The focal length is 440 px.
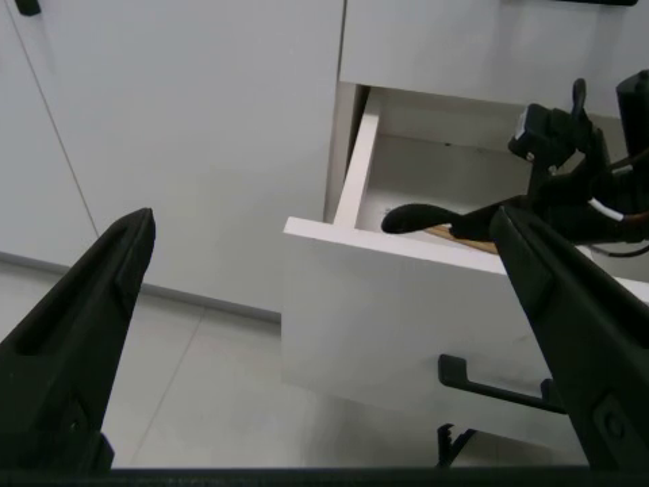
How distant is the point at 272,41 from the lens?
0.467m

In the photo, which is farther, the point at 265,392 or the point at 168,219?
the point at 265,392

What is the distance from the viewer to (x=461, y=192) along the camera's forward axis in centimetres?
63.8

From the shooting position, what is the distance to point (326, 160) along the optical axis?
54.9cm

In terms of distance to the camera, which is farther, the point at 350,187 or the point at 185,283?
the point at 185,283

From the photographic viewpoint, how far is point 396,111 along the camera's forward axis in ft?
2.287

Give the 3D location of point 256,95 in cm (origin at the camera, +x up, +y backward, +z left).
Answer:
(17.0, -51.0, 8.0)

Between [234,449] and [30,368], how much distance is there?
705 millimetres

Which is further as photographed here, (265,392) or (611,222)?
(265,392)

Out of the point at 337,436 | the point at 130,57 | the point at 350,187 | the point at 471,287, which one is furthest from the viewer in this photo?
the point at 337,436

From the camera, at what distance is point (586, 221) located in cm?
35.0

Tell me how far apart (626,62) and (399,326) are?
0.328m

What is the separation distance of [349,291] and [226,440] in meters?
0.498

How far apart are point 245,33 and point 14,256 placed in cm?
75.3

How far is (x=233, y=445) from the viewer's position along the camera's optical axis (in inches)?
27.62

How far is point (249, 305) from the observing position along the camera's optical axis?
0.757 m

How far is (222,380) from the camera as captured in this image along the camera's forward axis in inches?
30.29

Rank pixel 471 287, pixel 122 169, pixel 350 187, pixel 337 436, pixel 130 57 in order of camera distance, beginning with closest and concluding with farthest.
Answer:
pixel 471 287 → pixel 350 187 → pixel 130 57 → pixel 122 169 → pixel 337 436

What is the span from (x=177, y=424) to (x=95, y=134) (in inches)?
18.60

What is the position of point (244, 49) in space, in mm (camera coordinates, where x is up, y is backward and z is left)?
(210, -478, 88)

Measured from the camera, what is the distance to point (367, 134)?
478 mm

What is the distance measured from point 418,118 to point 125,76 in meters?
0.424

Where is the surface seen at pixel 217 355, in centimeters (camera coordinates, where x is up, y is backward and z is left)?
(-20.5, -79.9, 19.9)
